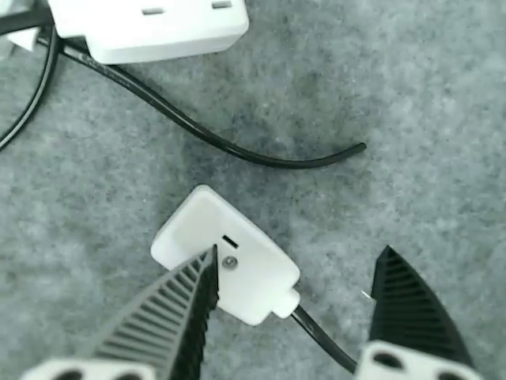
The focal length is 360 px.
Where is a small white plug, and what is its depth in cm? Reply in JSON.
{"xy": [257, 275], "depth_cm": 12.4}
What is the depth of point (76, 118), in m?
0.123
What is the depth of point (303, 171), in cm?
14.4
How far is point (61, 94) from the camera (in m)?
0.121
